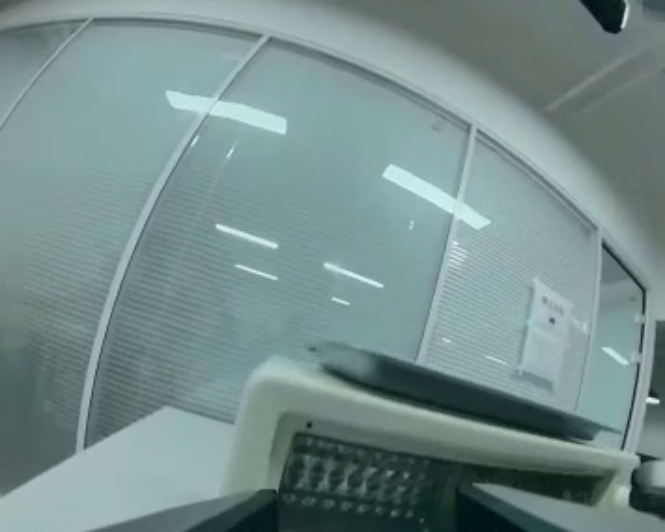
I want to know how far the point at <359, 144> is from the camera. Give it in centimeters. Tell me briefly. Close to 115.1 cm.
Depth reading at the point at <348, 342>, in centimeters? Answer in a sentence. It's roughly 90.9 cm from the lens.
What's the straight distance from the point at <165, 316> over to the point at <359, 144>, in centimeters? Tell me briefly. ~95.4 cm
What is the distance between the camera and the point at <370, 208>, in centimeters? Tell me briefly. About 107.2 cm from the camera.
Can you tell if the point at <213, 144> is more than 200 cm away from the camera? nope
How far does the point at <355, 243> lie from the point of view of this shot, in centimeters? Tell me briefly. About 101.7 cm.
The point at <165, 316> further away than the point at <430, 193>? nope
